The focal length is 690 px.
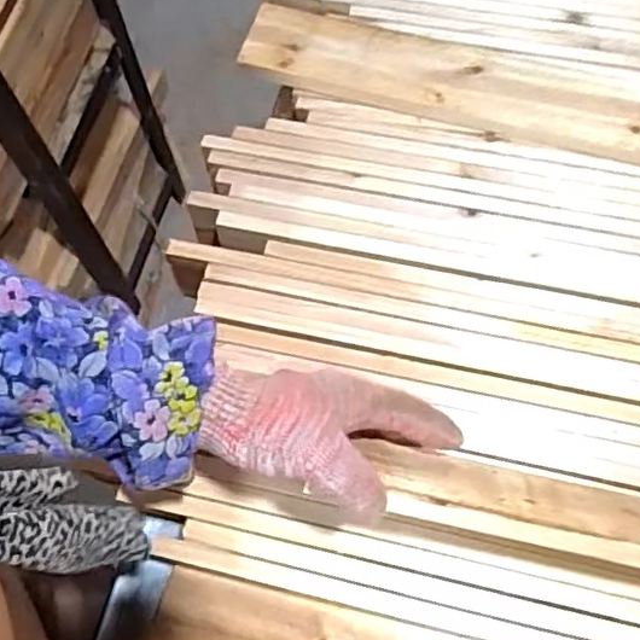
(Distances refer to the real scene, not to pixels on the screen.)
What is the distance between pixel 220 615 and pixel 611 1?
64.3cm

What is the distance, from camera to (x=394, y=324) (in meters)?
0.542

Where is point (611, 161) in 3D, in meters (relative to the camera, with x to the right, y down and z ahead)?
(0.243, -0.130, 0.596)

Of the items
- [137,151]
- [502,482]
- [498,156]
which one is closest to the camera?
[502,482]

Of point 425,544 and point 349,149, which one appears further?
point 349,149

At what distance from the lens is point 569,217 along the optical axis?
57.5cm

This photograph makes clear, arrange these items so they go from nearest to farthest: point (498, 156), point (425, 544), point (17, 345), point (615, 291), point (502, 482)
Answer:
point (17, 345) < point (502, 482) < point (425, 544) < point (615, 291) < point (498, 156)

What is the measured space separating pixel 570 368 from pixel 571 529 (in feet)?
0.540

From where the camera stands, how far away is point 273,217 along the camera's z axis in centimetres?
58.4

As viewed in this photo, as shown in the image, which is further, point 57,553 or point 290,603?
point 290,603

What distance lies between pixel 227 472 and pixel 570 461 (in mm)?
249

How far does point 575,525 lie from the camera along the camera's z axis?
389 mm

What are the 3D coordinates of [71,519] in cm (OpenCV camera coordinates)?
(-11.2, 9.1, 30.4)

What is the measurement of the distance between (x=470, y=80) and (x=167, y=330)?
0.379 metres

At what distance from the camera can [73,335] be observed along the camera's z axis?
383 millimetres

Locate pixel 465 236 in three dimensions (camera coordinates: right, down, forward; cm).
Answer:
(11.8, -6.7, 57.5)

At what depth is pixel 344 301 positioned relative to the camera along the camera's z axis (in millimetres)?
555

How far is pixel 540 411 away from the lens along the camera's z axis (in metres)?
0.513

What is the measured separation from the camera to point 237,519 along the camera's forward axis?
0.485m

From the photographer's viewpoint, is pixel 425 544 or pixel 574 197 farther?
pixel 574 197

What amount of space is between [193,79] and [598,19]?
3.903ft

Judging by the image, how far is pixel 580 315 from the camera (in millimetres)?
538

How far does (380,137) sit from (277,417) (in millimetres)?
328
